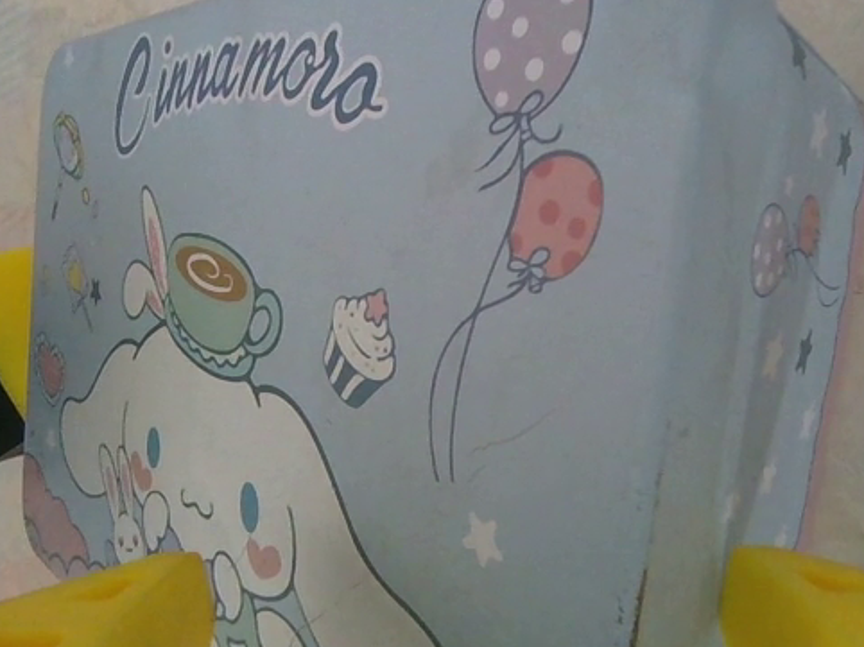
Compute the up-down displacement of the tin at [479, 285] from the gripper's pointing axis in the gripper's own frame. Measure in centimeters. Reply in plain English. Should be 4.1 cm up.
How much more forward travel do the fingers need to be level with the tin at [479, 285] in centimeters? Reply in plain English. Roughly 0.5 cm ahead of the tips.
